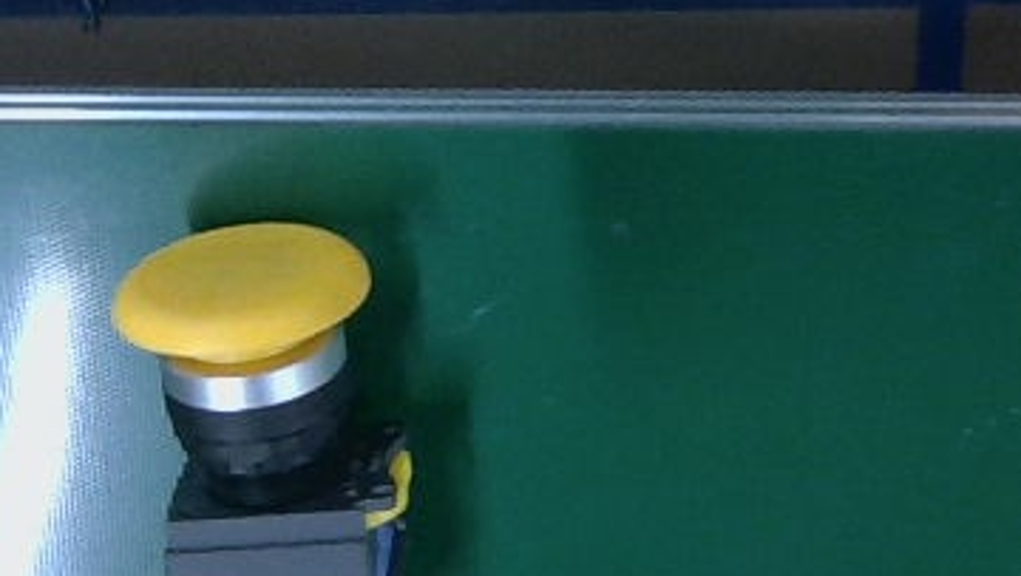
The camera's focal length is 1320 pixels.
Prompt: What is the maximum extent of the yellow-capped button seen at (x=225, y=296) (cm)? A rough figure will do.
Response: I'd put the yellow-capped button seen at (x=225, y=296) at 4 cm.

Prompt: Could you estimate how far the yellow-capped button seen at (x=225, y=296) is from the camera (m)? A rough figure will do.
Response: I'd estimate 0.20 m.

